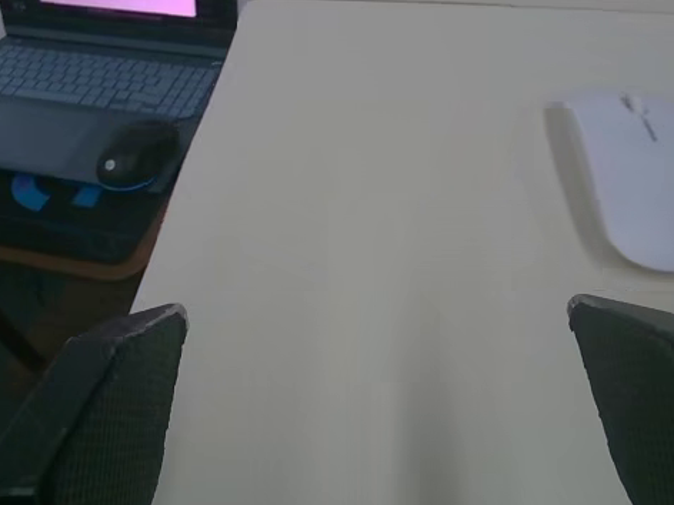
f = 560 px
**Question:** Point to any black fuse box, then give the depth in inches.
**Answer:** I can't see the black fuse box here.

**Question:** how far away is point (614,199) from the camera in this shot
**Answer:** The camera is 9.0 inches from point (614,199).

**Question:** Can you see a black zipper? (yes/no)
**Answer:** No.

